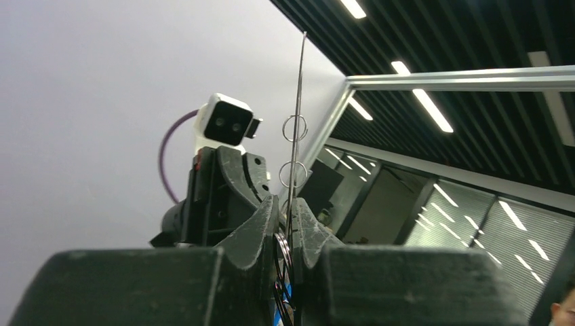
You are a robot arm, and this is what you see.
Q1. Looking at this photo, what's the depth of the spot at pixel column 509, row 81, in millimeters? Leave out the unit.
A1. 530

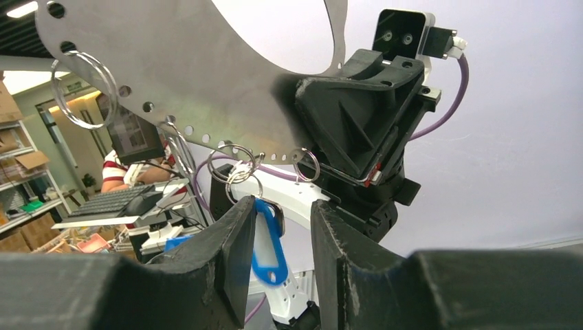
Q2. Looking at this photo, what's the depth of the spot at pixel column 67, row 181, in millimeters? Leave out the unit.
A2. 4598

